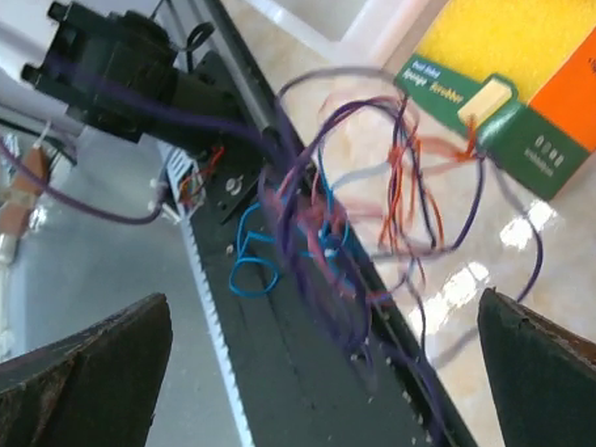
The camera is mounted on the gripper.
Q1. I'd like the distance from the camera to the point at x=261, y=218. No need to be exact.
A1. 40 cm

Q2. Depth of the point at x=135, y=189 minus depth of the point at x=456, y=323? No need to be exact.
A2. 33 cm

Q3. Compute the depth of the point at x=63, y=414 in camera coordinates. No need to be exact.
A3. 9 cm

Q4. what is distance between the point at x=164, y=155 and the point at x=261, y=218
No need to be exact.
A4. 21 cm

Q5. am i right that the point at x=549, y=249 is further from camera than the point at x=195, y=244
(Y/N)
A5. N

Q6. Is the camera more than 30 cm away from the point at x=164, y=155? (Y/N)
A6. Y

